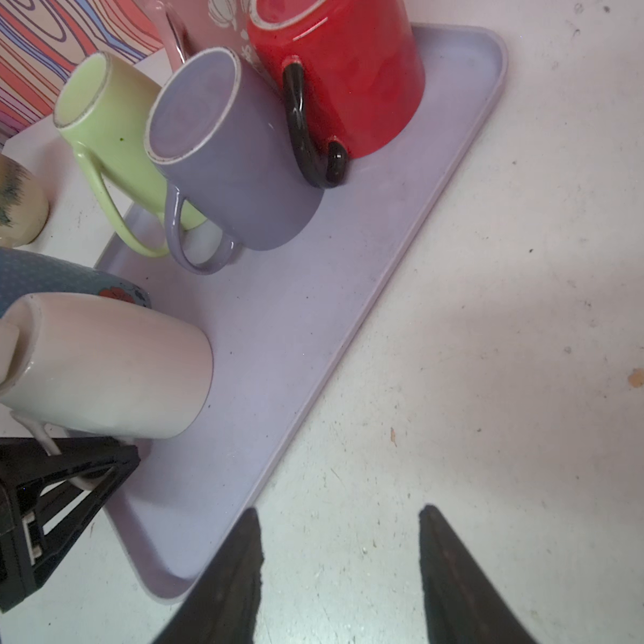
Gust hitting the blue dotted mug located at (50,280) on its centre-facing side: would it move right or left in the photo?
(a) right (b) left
(b)

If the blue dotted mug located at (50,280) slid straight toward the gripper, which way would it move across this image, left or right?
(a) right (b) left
(a)

